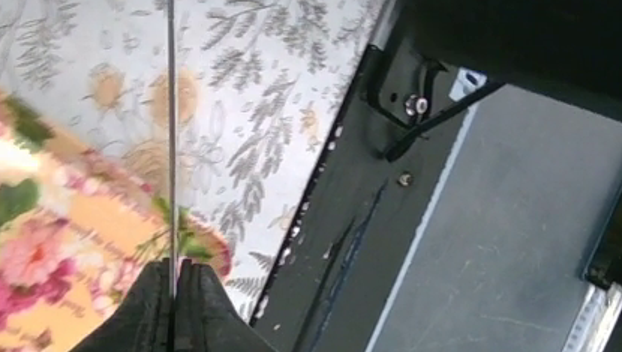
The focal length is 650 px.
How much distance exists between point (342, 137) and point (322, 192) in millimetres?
37

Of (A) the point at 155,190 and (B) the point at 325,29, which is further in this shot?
(B) the point at 325,29

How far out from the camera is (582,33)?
0.419 ft

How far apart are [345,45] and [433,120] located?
0.293 ft

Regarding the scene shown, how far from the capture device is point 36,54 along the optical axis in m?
0.264

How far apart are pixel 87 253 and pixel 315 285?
0.175 m

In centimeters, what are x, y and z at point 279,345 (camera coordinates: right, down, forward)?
(-2.2, 11.0, 42.1)

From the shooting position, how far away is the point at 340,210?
0.431 meters

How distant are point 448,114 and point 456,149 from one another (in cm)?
5.2

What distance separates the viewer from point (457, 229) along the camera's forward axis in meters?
0.534

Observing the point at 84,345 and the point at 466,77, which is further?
the point at 466,77

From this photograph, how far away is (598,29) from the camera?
12.7 centimetres

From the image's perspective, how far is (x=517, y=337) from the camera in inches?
26.06

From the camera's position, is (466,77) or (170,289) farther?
(466,77)

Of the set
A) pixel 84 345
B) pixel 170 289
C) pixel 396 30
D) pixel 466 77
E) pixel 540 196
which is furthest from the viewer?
pixel 540 196

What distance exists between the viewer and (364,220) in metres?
0.451

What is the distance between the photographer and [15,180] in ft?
0.871

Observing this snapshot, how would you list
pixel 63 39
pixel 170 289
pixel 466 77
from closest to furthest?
1. pixel 170 289
2. pixel 63 39
3. pixel 466 77

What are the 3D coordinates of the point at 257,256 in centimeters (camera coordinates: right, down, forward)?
(-3.4, 4.9, 38.8)

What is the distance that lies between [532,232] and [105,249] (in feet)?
1.425

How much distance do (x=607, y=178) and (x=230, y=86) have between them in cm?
49.5

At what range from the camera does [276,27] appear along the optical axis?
357mm

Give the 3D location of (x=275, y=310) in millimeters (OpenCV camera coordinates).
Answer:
(-24, 86, 410)
